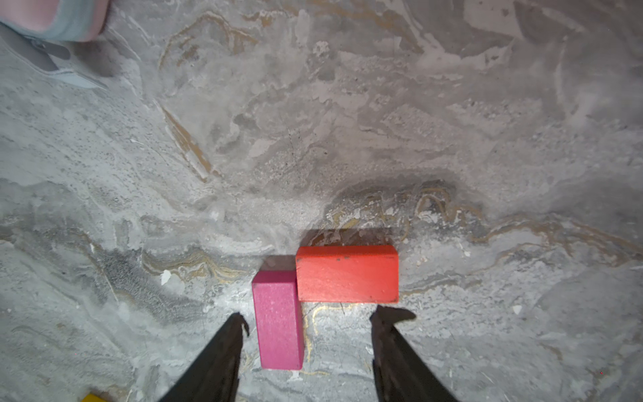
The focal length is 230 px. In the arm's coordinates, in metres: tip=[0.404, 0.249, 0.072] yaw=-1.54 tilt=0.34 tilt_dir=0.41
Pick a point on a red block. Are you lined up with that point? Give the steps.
Red block: at (342, 274)
Where the gripper would land: (319, 277)
Error right in the picture ≈ 0.014 m
Error up in the picture ≈ 0.003 m
Picture right, in the arm's axes = (cos(yaw), sin(yaw)) = (cos(-1.54), sin(-1.54)) = (0.031, -1.000)
Picture up, in the arm's axes = (-sin(yaw), cos(yaw)) = (1.000, 0.031)
Move = error right * picture right + error up * picture up = 0.014 * (0.031, -1.000) + 0.003 * (1.000, 0.031) = (0.003, -0.014) m
New position = tip + move = (0.404, 0.249) + (0.003, -0.014) = (0.407, 0.235) m
Length of the move = sqrt(0.003^2 + (-0.014)^2) = 0.014 m
Lined up (within 0.02 m)? 0.014 < 0.02, so yes
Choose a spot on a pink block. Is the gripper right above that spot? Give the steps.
Pink block: at (278, 309)
Where the gripper would land: (319, 277)
Error right in the picture ≈ -0.026 m
Error up in the picture ≈ -0.021 m
Picture right, in the arm's axes = (cos(yaw), sin(yaw)) = (cos(-1.54), sin(-1.54)) = (0.031, -1.000)
Picture up, in the arm's axes = (-sin(yaw), cos(yaw)) = (1.000, 0.031)
Move = error right * picture right + error up * picture up = -0.026 * (0.031, -1.000) + (-0.021) * (1.000, 0.031) = (-0.022, 0.025) m
New position = tip + move = (0.404, 0.249) + (-0.022, 0.025) = (0.382, 0.274) m
Length of the move = sqrt((-0.022)^2 + 0.025^2) = 0.033 m
Lined up (within 0.02 m)? 0.033 >= 0.02, so no
